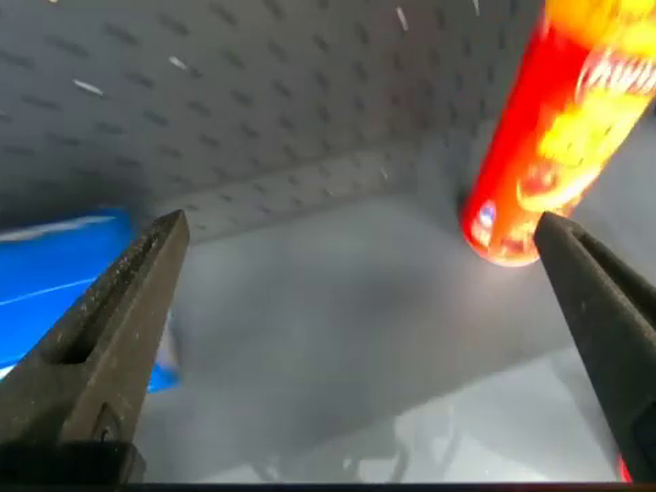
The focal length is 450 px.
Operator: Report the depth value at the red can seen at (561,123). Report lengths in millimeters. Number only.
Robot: 226
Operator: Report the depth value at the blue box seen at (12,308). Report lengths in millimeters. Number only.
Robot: 209
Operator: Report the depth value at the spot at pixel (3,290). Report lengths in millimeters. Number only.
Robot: 213
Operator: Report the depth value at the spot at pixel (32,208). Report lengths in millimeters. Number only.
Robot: 278
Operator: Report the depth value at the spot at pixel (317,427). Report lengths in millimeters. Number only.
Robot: 257
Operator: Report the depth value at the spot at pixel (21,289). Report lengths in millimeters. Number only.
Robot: 213
